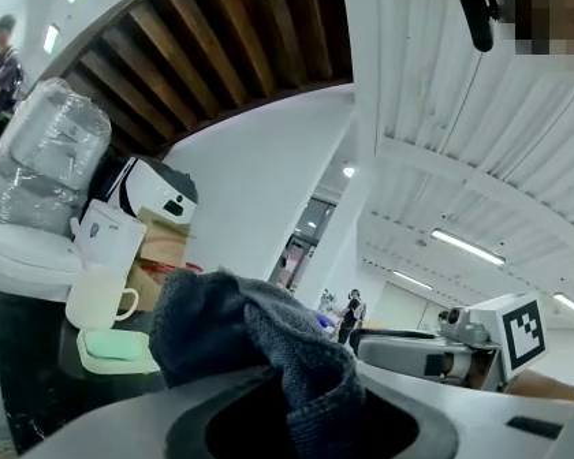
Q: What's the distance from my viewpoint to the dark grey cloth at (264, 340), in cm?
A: 8.1
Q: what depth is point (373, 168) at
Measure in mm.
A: 2241
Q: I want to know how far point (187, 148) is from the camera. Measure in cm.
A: 195.8
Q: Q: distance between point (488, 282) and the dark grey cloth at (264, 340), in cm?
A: 528.7
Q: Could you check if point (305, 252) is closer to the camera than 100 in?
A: no
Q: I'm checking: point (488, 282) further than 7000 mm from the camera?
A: no
